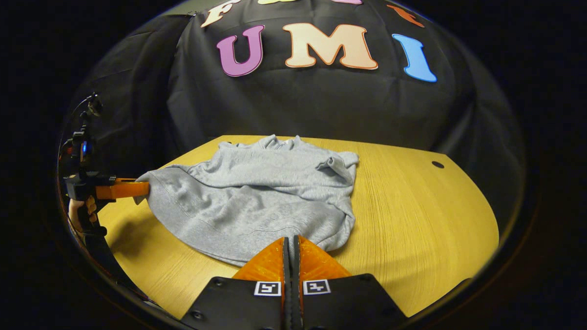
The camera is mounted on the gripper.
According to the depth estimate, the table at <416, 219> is 20.1 cm from the camera.
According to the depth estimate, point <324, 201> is 26.9 cm from the camera.
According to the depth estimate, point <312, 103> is 58.0 cm from the camera.
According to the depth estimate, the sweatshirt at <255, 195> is 29.1 cm from the camera.
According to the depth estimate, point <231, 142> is 65.5 cm from the camera.
